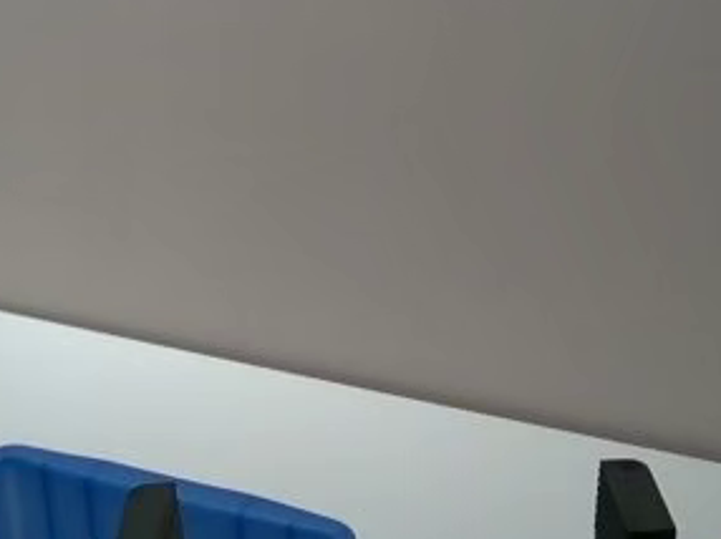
In the actual world, the surface at (127, 180) is how far from the surface at (49, 154)?
6.2 centimetres
In this picture, how far from the camera is the surface at (139, 175)?
65.0 centimetres
whether the surface at (13, 71) is farther from the viewer than the surface at (649, 36)
(Y/N)
Y
Find the distance between the surface at (114, 255) and the camera.
68.3 centimetres
How far is the surface at (139, 175) from the surface at (13, 71)?
11.1 centimetres
How far away does the surface at (127, 180) sit from the point where this was shot?
65.5 centimetres
From where this photo was taken, how far away is the surface at (11, 205)?
69.8 centimetres
